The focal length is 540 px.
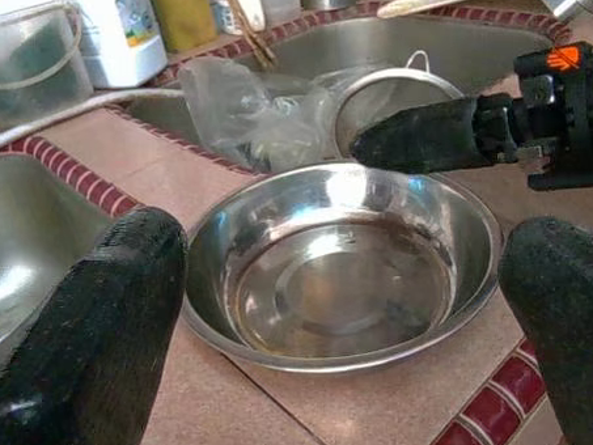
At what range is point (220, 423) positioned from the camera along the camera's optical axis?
20.2cm

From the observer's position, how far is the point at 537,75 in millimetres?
215

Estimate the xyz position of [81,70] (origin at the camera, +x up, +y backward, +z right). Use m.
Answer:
(0.143, -0.492, -0.201)

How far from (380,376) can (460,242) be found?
0.078 metres

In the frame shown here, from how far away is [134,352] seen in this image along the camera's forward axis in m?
0.077

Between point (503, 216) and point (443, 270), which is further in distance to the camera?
point (503, 216)

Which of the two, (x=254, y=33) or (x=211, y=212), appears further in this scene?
(x=254, y=33)

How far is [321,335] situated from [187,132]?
1.236ft

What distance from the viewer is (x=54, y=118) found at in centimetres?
48.2

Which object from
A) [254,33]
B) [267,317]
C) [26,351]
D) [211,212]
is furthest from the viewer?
[254,33]

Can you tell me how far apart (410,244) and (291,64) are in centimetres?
47.7

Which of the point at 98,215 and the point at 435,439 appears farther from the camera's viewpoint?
the point at 98,215

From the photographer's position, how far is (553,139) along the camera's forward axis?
0.710ft

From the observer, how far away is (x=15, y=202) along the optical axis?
0.484 m

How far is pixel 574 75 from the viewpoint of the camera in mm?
207

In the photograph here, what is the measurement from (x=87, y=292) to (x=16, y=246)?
49.8cm

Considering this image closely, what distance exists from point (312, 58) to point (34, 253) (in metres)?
0.415

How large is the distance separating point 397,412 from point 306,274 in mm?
86

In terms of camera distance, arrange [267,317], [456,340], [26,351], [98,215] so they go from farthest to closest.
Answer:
1. [98,215]
2. [267,317]
3. [456,340]
4. [26,351]

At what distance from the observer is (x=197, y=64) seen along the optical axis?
0.549 meters

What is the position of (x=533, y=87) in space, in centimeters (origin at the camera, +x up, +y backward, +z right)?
(5.6, -21.2, 9.7)

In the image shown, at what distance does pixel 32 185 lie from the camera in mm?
469

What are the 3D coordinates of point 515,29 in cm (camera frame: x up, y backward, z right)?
(21.7, -57.8, 24.5)
